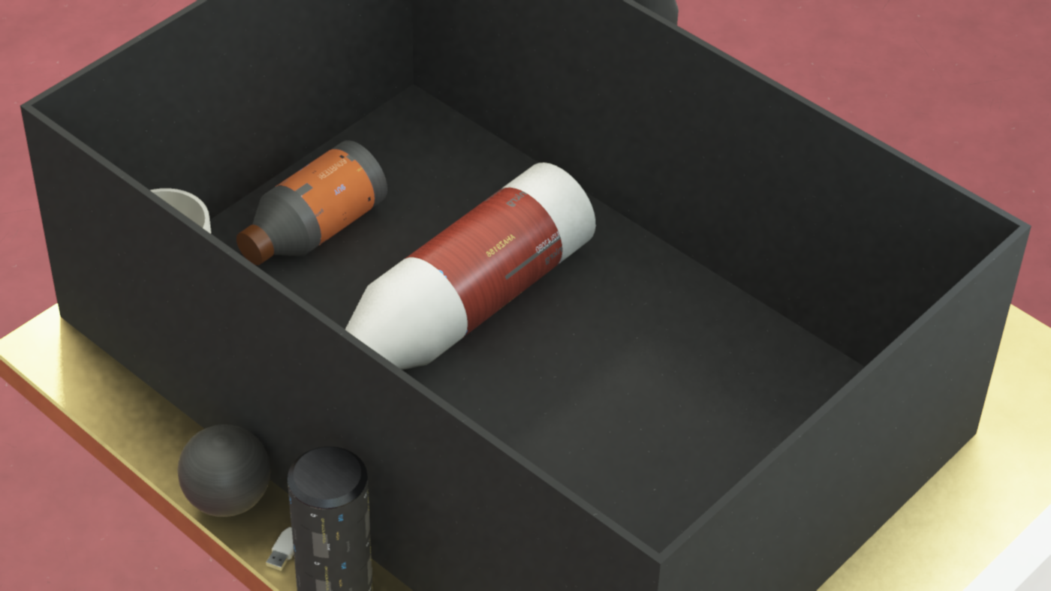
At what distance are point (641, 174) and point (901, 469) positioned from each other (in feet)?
1.15

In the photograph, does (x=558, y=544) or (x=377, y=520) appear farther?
(x=377, y=520)

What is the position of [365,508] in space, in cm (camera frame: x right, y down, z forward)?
(-10.7, 14.3, 145.6)

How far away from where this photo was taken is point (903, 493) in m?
1.59

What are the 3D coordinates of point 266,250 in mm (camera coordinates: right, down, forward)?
(-205, -35, 1725)

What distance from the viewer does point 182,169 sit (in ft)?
5.69

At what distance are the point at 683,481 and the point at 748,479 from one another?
280 millimetres

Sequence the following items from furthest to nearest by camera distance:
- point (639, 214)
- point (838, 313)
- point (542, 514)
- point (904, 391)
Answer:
point (639, 214), point (838, 313), point (904, 391), point (542, 514)

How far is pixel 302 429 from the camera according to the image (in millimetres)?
1526

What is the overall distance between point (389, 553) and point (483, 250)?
0.27 meters

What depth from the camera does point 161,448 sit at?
5.340ft

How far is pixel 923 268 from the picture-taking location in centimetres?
159.0

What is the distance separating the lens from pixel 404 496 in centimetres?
147.2

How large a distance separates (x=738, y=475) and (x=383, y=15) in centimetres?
51.2

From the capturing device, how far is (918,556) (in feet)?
5.16

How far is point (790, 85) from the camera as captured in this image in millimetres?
2912

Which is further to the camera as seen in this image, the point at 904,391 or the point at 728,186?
the point at 728,186
